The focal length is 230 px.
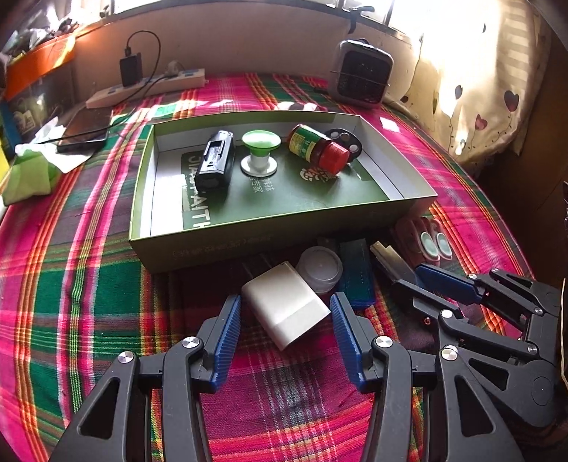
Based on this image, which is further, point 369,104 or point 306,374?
point 369,104

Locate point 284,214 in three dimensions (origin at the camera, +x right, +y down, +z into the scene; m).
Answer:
(0.001, -0.009, 0.126)

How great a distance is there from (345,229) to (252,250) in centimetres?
6.8

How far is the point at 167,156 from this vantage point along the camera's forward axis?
0.20 meters

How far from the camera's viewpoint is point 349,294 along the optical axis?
128 millimetres

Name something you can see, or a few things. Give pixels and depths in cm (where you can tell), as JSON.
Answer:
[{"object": "green tray", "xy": [248, 243], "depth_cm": 13.5}, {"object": "green-topped spool", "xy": [259, 154], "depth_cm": 18.7}, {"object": "dark disc", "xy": [344, 139], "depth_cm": 22.2}, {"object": "red-capped bottle", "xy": [317, 148], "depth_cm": 20.0}, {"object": "plaid cloth", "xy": [64, 284]}, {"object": "round white jar", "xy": [320, 268], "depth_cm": 13.3}]

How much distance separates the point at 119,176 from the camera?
0.18 metres

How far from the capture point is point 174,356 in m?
0.07

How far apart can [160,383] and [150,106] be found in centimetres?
38.5

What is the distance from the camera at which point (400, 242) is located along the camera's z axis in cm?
17.7

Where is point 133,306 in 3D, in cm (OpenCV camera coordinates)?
(-9.5, 4.6, 11.4)

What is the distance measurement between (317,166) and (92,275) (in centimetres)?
22.1

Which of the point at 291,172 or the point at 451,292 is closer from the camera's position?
the point at 451,292

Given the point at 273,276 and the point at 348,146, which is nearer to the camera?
the point at 273,276

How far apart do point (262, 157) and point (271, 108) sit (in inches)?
6.35

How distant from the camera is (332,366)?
11.2 centimetres

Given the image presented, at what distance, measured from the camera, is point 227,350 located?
0.273 feet

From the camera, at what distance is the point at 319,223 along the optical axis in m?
0.14
